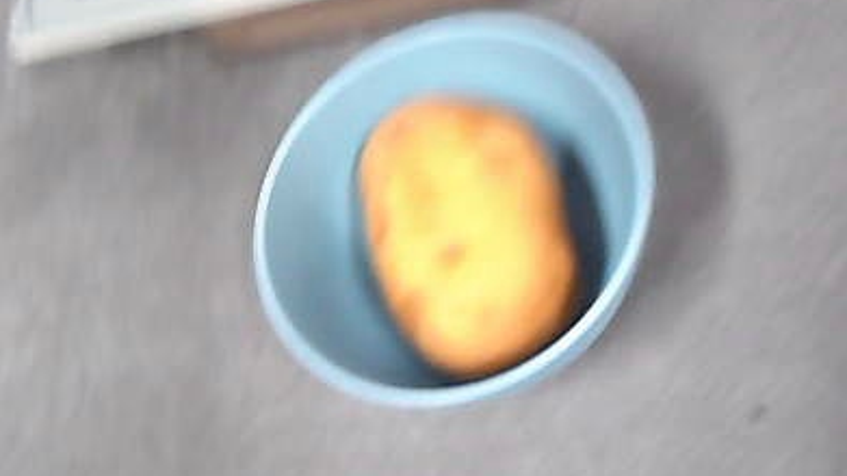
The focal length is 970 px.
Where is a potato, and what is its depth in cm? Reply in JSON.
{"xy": [473, 254], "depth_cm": 27.1}
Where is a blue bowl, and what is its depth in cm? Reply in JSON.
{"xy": [520, 63], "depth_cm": 29.4}
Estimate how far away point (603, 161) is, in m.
0.296
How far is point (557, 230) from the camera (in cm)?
28.1
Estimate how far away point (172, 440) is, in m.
0.359
